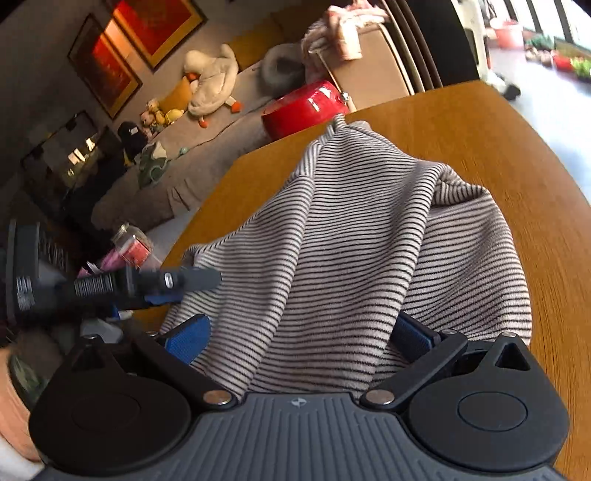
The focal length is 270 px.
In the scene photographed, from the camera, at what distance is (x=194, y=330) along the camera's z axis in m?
0.112

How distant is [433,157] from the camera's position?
251 mm

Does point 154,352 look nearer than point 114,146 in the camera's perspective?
Yes

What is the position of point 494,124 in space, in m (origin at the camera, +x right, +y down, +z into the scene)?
(0.227, -0.147, 0.234)

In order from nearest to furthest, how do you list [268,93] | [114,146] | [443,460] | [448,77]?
[443,460], [448,77], [268,93], [114,146]

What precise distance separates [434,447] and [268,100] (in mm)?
1737

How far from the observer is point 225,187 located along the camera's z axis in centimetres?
50.5

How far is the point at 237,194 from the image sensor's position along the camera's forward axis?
1.462ft

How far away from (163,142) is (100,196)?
0.913 m

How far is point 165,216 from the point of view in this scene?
1652 millimetres

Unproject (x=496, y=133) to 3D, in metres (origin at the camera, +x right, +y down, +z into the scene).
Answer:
(0.217, -0.130, 0.224)

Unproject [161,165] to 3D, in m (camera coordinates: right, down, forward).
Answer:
(-1.032, -0.652, 1.826)

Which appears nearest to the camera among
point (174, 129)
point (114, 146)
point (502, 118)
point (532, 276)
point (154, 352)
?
point (154, 352)

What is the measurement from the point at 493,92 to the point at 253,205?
406 millimetres

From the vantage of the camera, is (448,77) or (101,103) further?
(101,103)

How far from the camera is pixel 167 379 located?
6.4cm

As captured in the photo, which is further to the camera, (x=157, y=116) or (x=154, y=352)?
(x=157, y=116)

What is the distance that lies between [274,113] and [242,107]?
1079 mm

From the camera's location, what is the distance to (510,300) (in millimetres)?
98

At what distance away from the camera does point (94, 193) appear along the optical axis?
2.126 metres

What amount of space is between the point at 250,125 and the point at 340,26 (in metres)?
0.700

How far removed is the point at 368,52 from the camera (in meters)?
0.691

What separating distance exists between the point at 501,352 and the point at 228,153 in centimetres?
129.2
